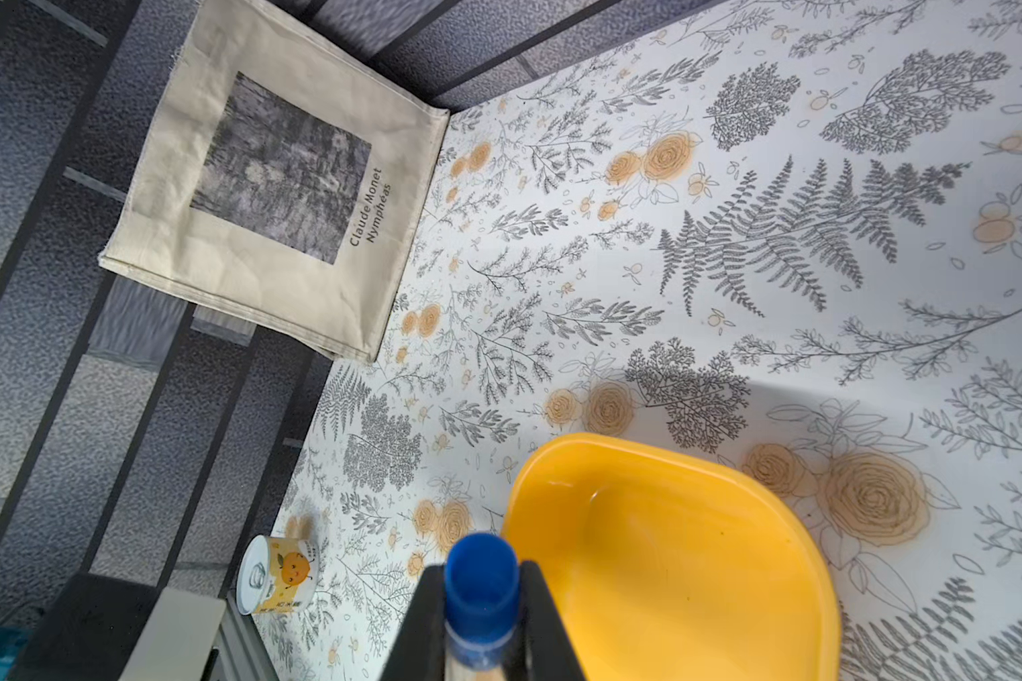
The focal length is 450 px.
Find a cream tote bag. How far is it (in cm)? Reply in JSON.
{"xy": [278, 170], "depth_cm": 54.1}
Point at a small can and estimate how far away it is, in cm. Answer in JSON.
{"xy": [281, 569], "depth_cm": 49.1}
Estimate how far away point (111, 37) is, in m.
0.54
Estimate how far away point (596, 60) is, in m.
0.46
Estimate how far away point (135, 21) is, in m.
0.55
